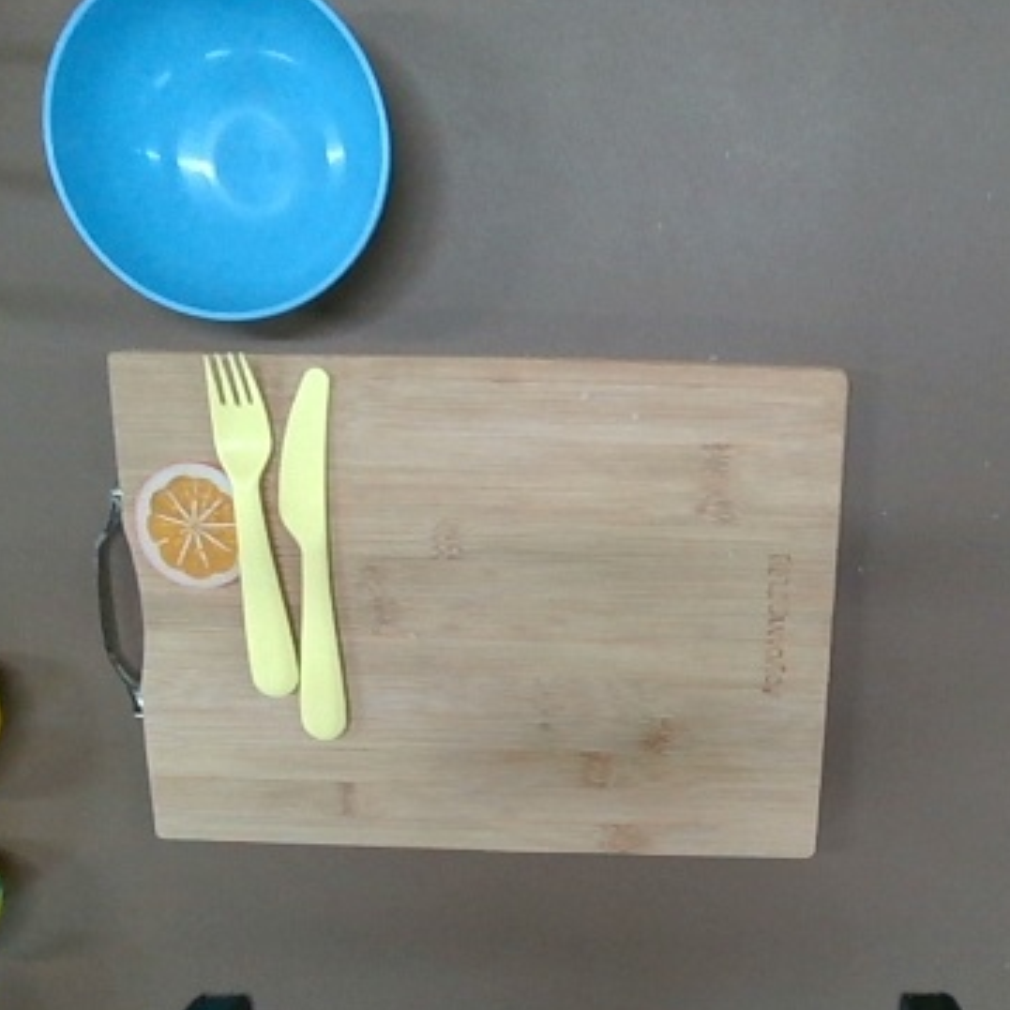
The width of the orange @ (184,502) is 0.05 m.
The depth of the orange @ (184,502) is 0.49 m.
